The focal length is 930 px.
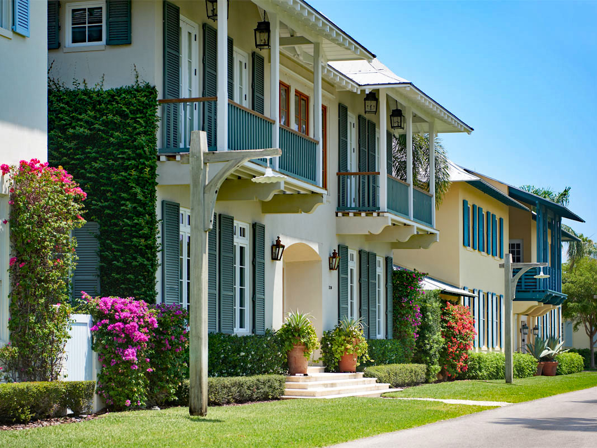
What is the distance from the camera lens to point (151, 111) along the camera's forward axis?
50.1 feet

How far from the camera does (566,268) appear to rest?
60609mm

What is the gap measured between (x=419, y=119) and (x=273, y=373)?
10.3 metres

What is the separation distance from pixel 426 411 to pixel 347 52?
8130mm

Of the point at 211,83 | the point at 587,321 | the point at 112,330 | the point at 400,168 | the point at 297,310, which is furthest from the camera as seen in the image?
the point at 587,321

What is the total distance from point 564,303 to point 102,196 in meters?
44.1

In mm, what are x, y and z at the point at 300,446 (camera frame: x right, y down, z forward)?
(20, 2643, 11055)

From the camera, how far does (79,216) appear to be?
1346 cm

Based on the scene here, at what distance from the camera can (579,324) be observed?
198 feet

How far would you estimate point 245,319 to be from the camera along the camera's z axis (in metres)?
18.5

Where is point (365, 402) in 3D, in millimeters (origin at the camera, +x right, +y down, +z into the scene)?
(1240, 3319, 17274)

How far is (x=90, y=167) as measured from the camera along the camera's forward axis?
15.2 meters

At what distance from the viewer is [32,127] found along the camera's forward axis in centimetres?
1316

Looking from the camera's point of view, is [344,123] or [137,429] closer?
[137,429]

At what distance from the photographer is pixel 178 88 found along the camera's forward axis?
16154mm

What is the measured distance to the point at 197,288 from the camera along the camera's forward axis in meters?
13.0

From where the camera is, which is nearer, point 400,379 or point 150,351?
point 150,351

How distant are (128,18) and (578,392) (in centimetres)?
1558

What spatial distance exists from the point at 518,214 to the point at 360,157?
65.7 feet

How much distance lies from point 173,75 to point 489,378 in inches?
723

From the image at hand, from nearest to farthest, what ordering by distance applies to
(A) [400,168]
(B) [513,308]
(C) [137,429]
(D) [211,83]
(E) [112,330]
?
(C) [137,429]
(E) [112,330]
(D) [211,83]
(A) [400,168]
(B) [513,308]

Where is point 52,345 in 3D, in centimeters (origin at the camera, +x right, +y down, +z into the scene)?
(-337, 166, 1276)
